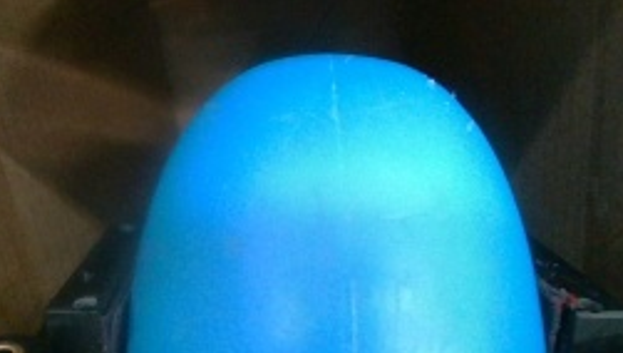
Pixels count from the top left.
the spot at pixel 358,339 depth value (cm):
6.3
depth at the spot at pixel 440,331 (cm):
6.6
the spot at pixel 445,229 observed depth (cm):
7.0
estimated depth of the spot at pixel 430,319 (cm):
6.6
